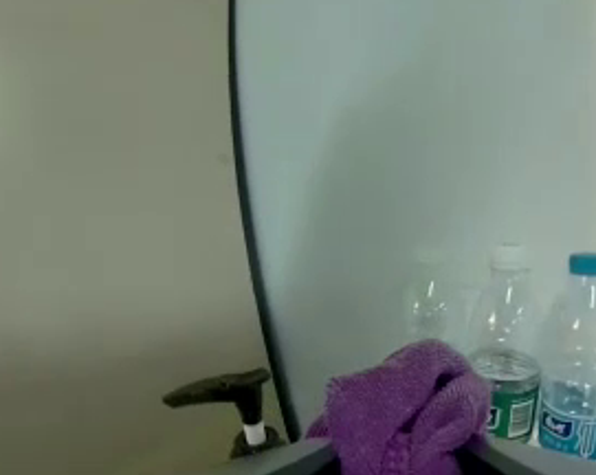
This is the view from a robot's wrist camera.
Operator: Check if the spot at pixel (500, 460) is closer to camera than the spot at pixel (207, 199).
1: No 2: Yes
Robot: 2
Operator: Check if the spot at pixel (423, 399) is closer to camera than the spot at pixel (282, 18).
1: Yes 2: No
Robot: 1
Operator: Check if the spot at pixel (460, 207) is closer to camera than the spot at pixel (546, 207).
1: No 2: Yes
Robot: 1
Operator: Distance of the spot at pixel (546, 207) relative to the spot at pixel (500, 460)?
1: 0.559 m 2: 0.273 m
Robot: 2
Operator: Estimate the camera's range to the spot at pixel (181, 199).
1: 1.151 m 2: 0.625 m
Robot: 2
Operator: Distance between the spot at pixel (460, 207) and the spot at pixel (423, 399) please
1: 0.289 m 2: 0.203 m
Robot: 1
